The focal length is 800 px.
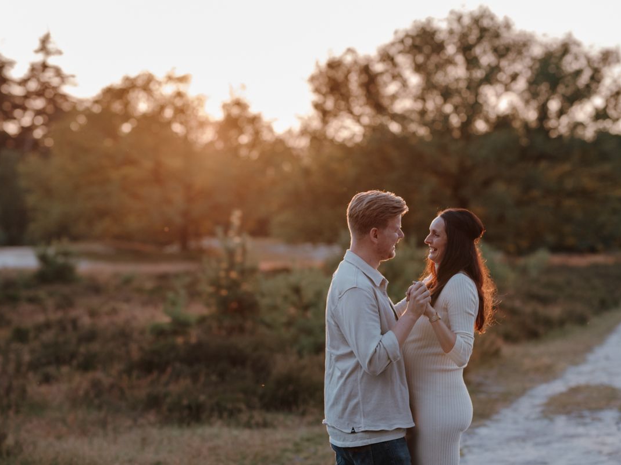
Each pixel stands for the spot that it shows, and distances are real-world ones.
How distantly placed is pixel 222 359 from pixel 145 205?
35.4 m

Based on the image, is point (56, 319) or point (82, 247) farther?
point (82, 247)

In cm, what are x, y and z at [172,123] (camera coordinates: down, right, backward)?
(-662, -841, -4865)

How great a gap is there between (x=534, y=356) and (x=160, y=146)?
35.6 m

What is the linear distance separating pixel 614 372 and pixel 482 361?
2.14 meters

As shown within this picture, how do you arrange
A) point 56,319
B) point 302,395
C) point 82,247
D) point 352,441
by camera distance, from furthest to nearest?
point 82,247, point 56,319, point 302,395, point 352,441

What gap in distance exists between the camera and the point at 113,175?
47421mm

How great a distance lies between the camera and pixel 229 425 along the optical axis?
9.00 m

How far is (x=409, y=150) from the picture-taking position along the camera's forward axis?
35.4m

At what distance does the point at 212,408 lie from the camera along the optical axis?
30.9 feet

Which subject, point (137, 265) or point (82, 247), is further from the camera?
point (82, 247)

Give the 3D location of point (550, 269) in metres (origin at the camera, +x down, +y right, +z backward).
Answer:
(1.67, 10.77, -35.74)

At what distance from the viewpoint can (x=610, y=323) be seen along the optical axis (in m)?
21.7

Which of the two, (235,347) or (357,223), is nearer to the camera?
(357,223)

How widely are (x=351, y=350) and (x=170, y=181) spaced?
4464cm

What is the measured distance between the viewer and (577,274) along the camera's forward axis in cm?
3355

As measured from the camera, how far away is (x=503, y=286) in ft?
78.6

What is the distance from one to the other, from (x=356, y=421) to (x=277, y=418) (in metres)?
6.04

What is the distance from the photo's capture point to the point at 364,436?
134 inches

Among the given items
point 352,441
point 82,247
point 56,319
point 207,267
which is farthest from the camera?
point 82,247

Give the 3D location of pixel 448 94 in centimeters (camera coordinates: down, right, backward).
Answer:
(-612, 608, -3521)

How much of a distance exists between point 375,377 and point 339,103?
3723 cm

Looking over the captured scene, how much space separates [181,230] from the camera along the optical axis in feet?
156
